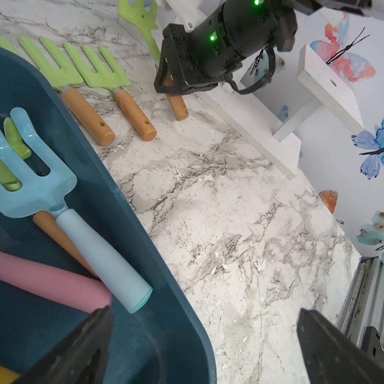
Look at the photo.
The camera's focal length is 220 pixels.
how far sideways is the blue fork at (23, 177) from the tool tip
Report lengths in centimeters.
Should be 16.8 cm left.
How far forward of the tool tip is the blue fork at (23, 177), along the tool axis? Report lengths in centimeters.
Around 12.3 cm to go.
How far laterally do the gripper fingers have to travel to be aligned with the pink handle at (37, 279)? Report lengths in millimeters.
That's 136 mm left.
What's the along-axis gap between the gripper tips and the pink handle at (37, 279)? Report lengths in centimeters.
Approximately 6.4 cm.
